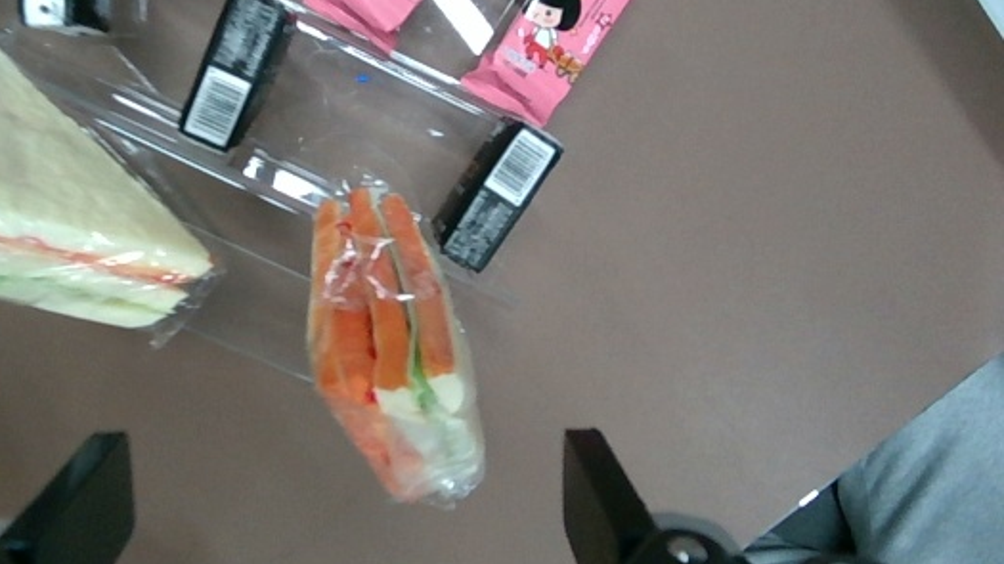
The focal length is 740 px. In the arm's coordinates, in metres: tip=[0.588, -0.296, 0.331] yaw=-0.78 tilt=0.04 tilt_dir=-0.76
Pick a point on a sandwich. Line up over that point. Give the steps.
Sandwich: at (394, 343)
Going straight down, the gripper lands at: (361, 282)
Offset right in the image ≈ 0.011 m
Offset up in the image ≈ -0.014 m
Image right, in the arm's axes = (cos(yaw), sin(yaw)) = (cos(-0.78), sin(-0.78)) = (0.711, -0.703)
Image up, in the arm's axes = (-sin(yaw), cos(yaw)) = (0.703, 0.711)
Move = offset right × image right + offset up × image up = 0.011 × (0.711, -0.703) + (-0.014) × (0.703, 0.711) = (-0.002, -0.018) m
Target = tip + move = (0.588, -0.296) + (-0.002, -0.018) = (0.586, -0.314) m
Distance to move = √((-0.002)² + (-0.018)²) = 0.018 m
Lined up before the move (within 0.02 m)? 0.018 < 0.02, so yes
